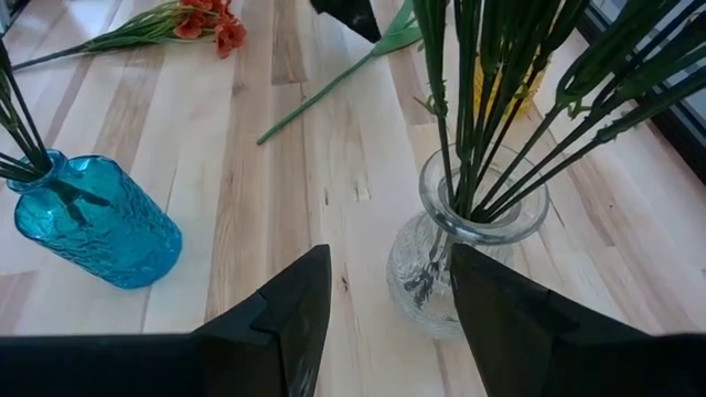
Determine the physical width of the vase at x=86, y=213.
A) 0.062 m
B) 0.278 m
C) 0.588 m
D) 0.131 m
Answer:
A
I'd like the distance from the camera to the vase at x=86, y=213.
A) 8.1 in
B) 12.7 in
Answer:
A
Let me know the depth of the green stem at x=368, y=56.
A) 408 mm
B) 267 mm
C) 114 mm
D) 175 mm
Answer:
A
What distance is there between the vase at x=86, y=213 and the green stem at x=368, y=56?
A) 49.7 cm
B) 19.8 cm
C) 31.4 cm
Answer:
C
